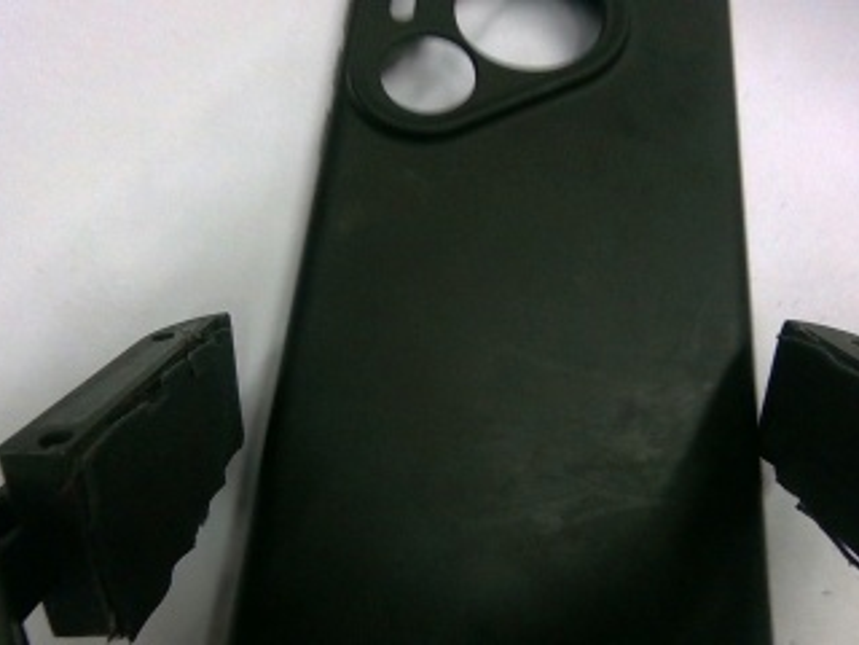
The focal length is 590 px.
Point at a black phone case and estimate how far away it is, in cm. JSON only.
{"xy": [506, 501], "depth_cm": 8.5}
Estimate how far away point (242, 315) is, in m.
0.10
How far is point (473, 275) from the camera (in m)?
0.09
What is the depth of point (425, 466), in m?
0.09
